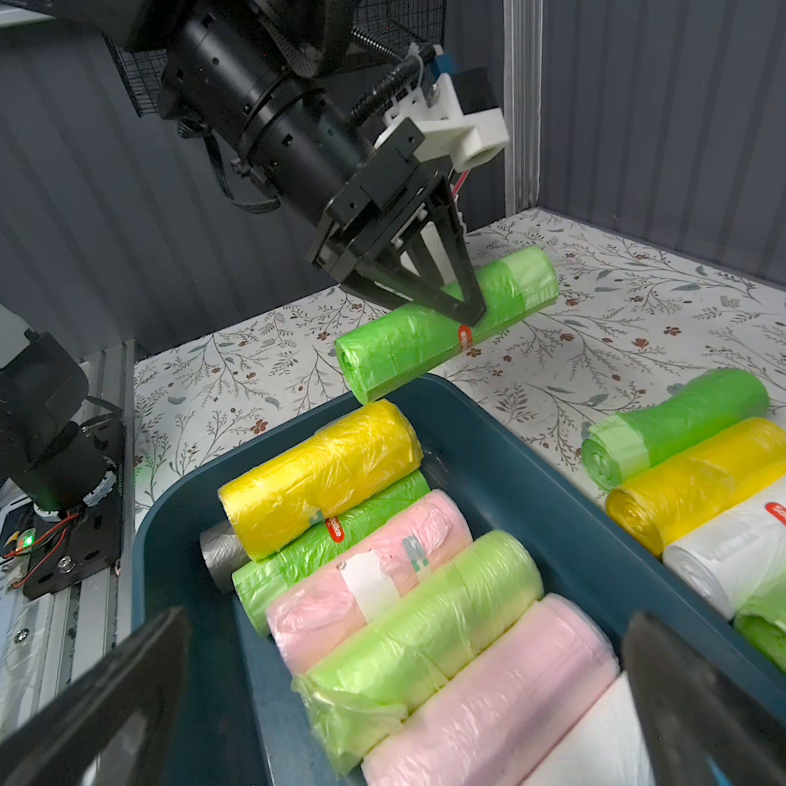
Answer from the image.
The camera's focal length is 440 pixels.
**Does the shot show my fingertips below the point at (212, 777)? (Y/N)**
N.

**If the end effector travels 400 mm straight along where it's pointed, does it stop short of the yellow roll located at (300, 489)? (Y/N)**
N.

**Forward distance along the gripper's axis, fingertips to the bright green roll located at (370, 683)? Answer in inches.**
2.7 in in the pointing direction.

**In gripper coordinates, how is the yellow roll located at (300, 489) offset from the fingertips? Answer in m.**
Move the gripper 0.072 m left, 0.095 m down and 0.163 m forward.

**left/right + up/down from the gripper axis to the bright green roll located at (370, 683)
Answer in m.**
Move 0.020 m left and 0.128 m down.

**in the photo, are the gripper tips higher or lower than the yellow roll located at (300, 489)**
The gripper tips are lower in the photo.

